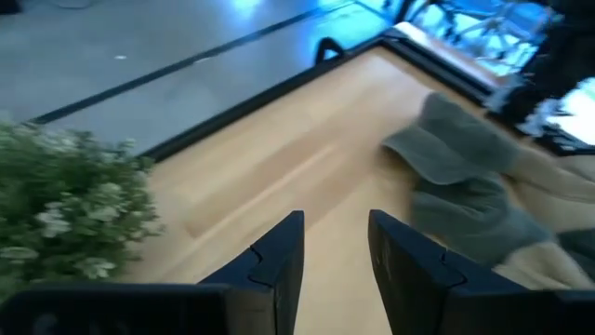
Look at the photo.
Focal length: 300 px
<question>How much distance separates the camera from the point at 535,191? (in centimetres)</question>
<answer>53.8</answer>
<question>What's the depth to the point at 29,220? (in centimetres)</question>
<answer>22.4</answer>
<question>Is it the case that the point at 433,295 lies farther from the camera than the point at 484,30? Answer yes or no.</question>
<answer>no</answer>
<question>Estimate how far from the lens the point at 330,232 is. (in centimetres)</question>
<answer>45.8</answer>
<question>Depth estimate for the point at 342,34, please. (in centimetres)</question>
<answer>247.3</answer>
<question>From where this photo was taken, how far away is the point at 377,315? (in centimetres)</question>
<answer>39.7</answer>
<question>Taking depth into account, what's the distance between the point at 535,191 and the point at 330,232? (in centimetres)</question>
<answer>39.3</answer>
